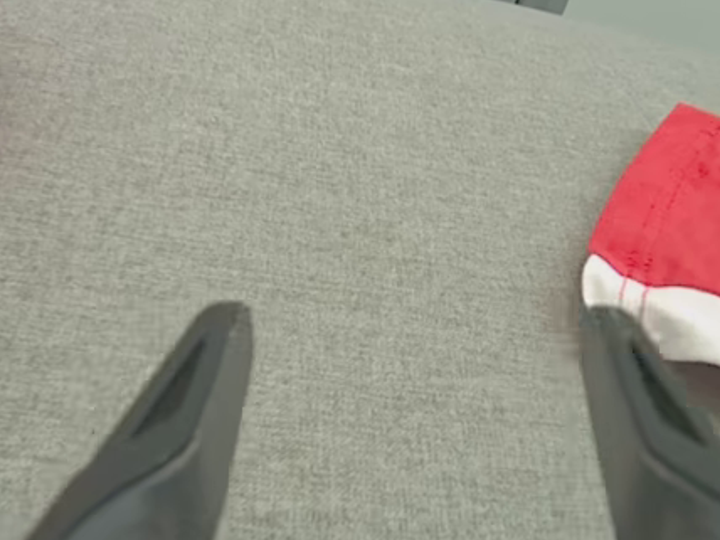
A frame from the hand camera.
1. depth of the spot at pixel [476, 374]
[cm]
19.6 centimetres
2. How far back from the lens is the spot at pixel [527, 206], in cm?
25.0 centimetres
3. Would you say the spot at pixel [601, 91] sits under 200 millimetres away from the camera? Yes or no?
No
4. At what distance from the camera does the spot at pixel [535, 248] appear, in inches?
9.3 inches
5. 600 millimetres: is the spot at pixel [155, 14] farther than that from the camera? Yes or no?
No
